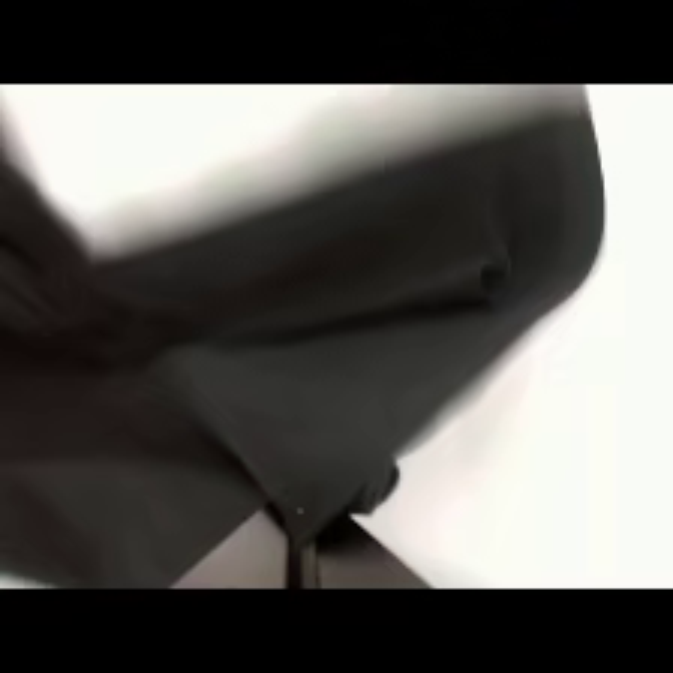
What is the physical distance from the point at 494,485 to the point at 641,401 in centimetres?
8.4

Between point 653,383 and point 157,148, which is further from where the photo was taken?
point 157,148

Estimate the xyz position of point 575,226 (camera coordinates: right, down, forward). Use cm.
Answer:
(12.8, -6.7, 31.2)

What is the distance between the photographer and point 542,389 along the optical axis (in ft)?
1.10

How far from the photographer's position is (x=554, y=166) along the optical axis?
1.021 feet

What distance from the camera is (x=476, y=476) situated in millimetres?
364

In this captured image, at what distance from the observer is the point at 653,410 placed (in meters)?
0.31

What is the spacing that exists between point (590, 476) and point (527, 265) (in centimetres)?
10.6

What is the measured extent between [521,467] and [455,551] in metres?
0.06

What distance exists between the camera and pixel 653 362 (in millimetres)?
306

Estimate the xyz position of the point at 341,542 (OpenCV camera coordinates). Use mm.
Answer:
(11, 38, 154)

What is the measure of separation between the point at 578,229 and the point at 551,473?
119mm

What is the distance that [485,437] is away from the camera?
35.7cm

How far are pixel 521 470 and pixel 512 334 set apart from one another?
7.0 cm

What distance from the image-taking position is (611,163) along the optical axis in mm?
305

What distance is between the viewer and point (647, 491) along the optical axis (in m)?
0.32

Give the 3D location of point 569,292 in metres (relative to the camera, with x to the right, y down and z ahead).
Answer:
(0.129, -0.038, 0.320)

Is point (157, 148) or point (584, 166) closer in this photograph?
point (584, 166)

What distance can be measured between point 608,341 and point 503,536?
0.12 meters

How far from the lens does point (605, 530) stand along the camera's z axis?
33.5cm
